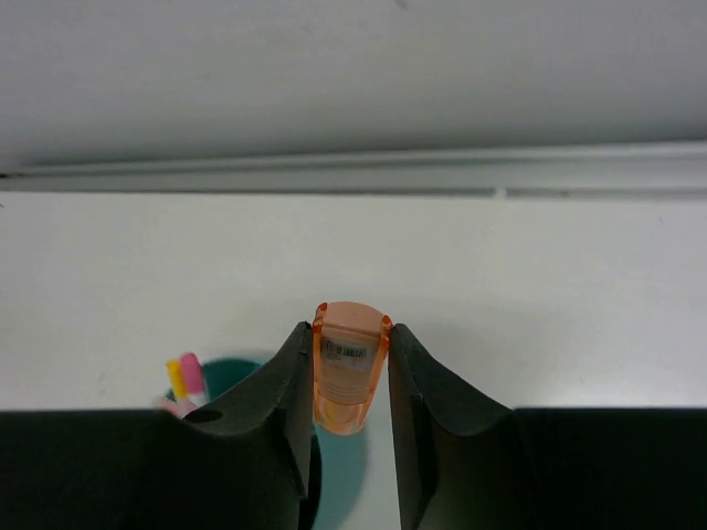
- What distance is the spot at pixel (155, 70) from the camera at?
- about 399 millimeters
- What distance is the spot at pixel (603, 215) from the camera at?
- about 337 millimeters
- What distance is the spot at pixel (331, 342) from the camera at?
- about 138 millimeters
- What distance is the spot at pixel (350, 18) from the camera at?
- about 304 millimeters
